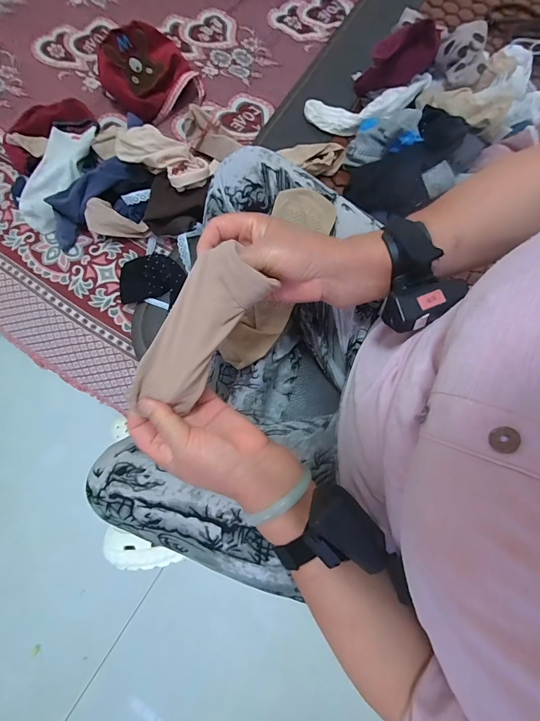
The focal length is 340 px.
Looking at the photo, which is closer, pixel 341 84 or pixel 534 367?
pixel 534 367

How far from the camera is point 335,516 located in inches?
10.00

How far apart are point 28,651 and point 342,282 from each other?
125.6 centimetres

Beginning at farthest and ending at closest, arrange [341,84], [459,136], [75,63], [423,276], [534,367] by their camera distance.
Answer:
[75,63] > [341,84] > [459,136] > [423,276] > [534,367]

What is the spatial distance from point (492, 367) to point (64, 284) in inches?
22.24

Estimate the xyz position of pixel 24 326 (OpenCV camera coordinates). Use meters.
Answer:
(-0.372, -0.051, 0.519)

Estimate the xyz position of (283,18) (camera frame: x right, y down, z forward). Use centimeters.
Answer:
(2.7, -68.2, 68.3)

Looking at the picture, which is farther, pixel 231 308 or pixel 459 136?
pixel 459 136

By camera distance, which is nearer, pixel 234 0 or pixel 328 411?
pixel 328 411

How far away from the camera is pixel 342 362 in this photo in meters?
0.428

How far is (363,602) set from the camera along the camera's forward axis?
25.9cm

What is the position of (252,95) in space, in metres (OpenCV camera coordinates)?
(-0.033, -0.489, 0.631)

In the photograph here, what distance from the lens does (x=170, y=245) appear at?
540 millimetres

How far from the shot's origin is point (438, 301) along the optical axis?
0.946ft

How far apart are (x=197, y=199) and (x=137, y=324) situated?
20.1 centimetres

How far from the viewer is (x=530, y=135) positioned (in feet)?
1.667

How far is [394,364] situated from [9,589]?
1305 millimetres

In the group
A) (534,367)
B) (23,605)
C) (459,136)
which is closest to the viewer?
(534,367)

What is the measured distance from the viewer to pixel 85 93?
64.8 centimetres

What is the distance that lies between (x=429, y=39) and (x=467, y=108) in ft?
0.368

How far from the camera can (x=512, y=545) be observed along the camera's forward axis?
0.142m

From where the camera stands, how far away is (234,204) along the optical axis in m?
0.402

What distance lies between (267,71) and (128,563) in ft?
2.793
